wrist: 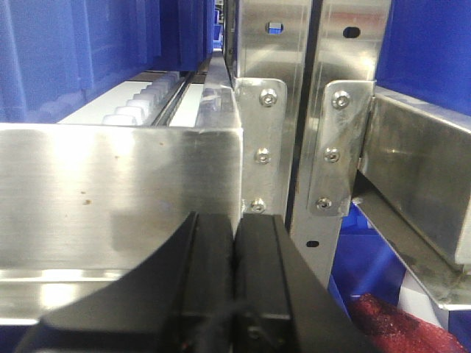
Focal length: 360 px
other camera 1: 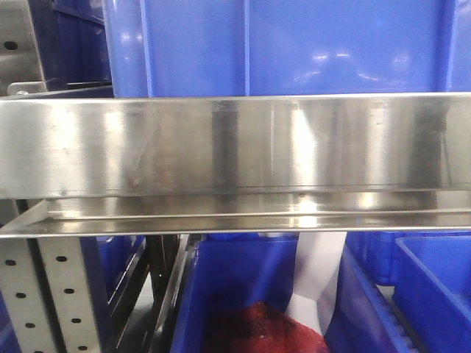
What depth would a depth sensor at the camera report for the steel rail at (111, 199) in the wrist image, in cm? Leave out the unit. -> 16.0
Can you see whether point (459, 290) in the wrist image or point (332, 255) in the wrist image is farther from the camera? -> point (332, 255) in the wrist image
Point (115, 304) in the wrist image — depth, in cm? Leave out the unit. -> 6.2
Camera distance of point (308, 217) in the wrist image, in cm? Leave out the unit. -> 32.8
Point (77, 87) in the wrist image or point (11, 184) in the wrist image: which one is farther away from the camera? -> point (77, 87) in the wrist image
